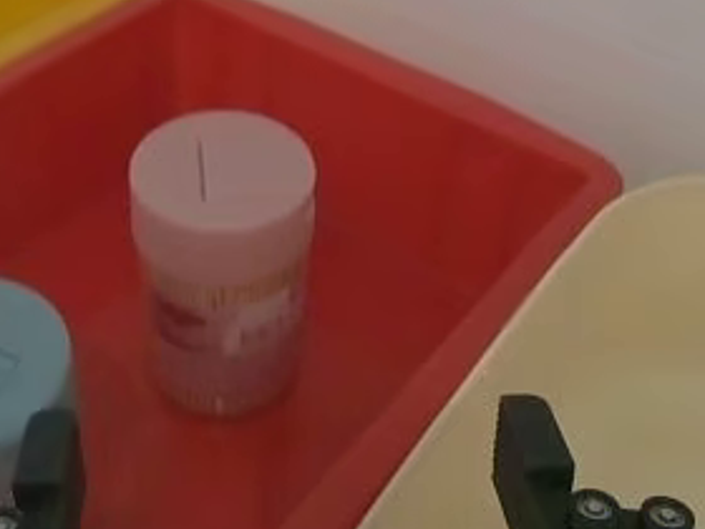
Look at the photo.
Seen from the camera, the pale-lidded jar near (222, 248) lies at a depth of 251 millimetres.
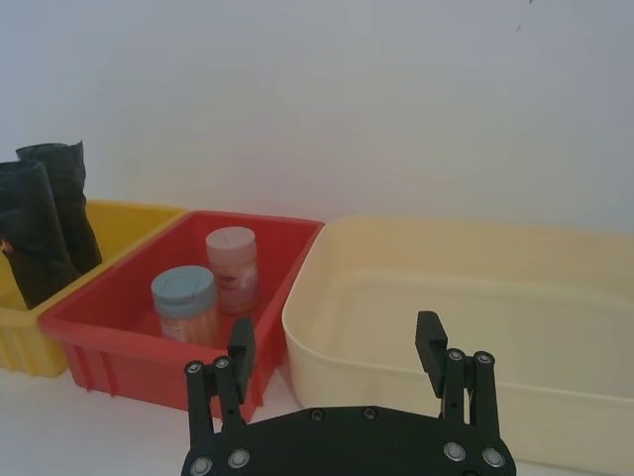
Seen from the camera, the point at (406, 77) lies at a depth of 460 millimetres.
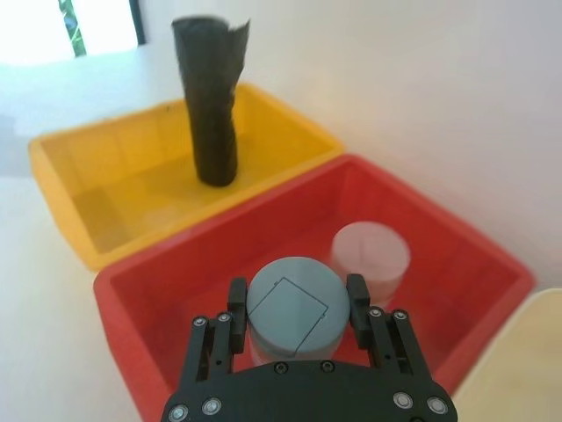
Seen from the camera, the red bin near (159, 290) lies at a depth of 253 millimetres.
